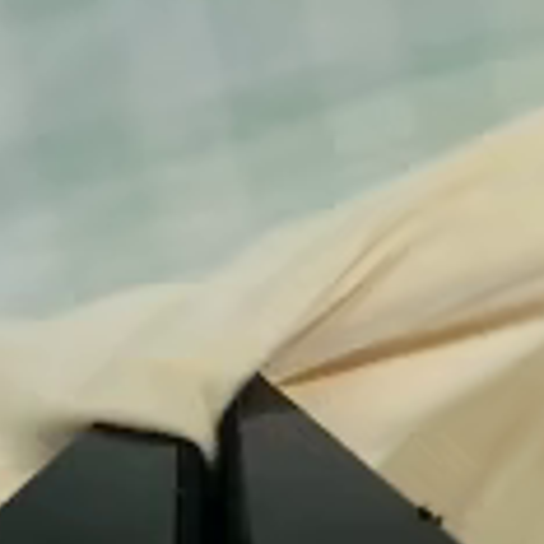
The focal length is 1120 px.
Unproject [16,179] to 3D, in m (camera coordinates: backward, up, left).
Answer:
(-0.401, 0.034, 0.093)

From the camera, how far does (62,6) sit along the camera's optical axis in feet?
1.341

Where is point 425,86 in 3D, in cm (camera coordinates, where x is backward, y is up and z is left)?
(-46.1, 7.7, -6.3)

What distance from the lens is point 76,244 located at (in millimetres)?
408

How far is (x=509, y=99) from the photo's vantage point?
0.474m

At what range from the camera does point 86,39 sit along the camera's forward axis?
1.349 feet

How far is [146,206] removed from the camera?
417 mm

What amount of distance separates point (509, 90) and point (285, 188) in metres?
0.111

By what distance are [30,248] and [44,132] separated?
0.141 ft

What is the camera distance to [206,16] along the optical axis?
0.428 m

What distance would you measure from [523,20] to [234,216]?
6.15 inches

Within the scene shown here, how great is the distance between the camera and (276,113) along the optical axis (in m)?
0.437

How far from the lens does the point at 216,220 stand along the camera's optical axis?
427 millimetres

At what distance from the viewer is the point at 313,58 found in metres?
0.443

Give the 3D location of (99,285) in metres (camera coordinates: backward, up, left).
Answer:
(-0.410, -0.005, 0.063)

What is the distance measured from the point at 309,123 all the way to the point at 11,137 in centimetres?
11.7
